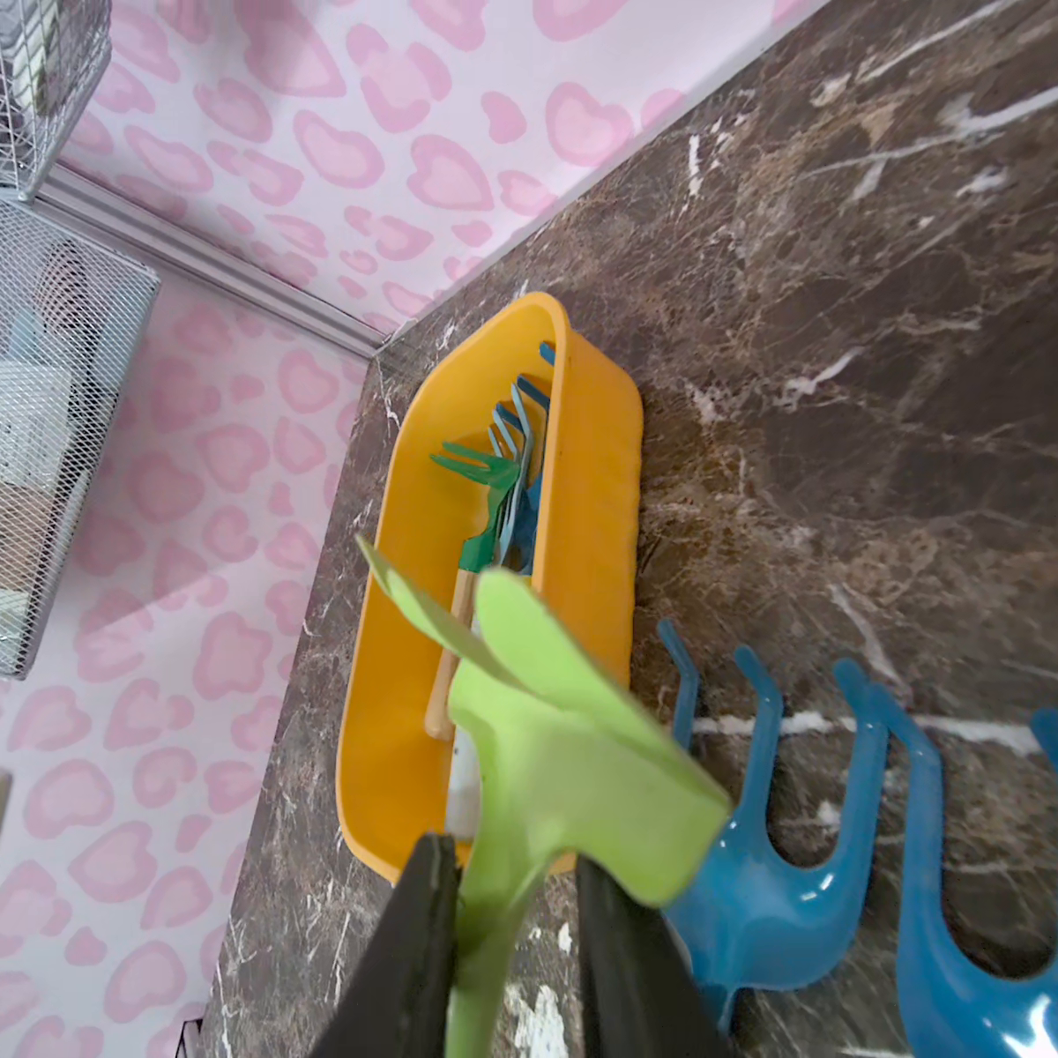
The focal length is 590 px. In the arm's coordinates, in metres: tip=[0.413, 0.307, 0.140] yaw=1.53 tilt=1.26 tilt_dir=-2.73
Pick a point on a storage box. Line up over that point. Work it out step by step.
Storage box: at (588, 512)
Going straight down, the gripper lands at: (532, 874)
Error right in the picture ≈ -0.057 m, ignoring height (the point only appears right of the landing spot because of the viewpoint)
Error up in the picture ≈ 0.128 m
Picture right, in the arm's axes = (cos(yaw), sin(yaw)) = (cos(1.53), sin(1.53)) = (0.041, 0.999)
Picture up, in the arm's axes = (-sin(yaw), cos(yaw)) = (-0.999, 0.041)
Move = error right * picture right + error up * picture up = -0.057 * (0.041, 0.999) + 0.128 * (-0.999, 0.041) = (-0.130, -0.052) m
Goal = tip + move = (0.413, 0.307) + (-0.130, -0.052) = (0.283, 0.255) m
Distance to move = sqrt((-0.130)^2 + (-0.052)^2) = 0.140 m
Already lined up (within 0.02 m)? 0.140 >= 0.02, so no
